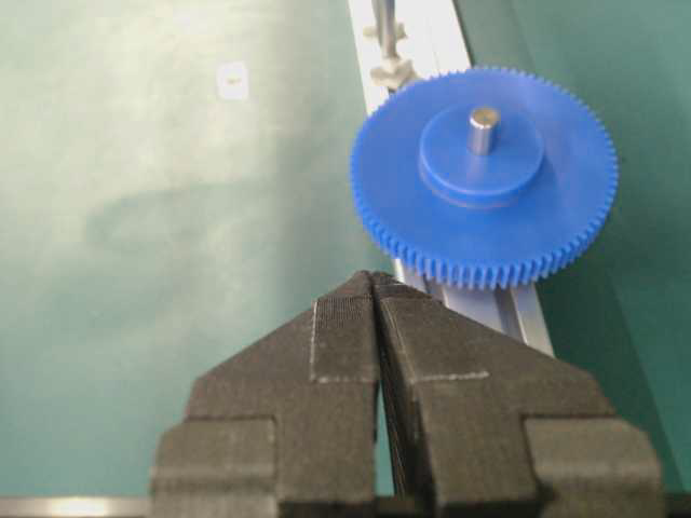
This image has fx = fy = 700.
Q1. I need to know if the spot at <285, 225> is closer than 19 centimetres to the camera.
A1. No.

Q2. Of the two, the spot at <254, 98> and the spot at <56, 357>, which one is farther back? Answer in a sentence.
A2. That's the spot at <254, 98>.

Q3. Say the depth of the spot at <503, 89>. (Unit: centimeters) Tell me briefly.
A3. Roughly 35.5 centimetres from the viewpoint.

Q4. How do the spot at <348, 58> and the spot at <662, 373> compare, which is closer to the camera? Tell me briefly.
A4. The spot at <662, 373>, by the look of it.

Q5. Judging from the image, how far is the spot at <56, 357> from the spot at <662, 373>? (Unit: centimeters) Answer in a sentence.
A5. That's roughly 30.2 centimetres.

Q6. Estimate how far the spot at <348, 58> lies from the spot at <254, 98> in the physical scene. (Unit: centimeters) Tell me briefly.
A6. About 6.7 centimetres apart.

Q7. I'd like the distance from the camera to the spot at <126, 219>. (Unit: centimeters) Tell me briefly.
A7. Depth: 40.9 centimetres.

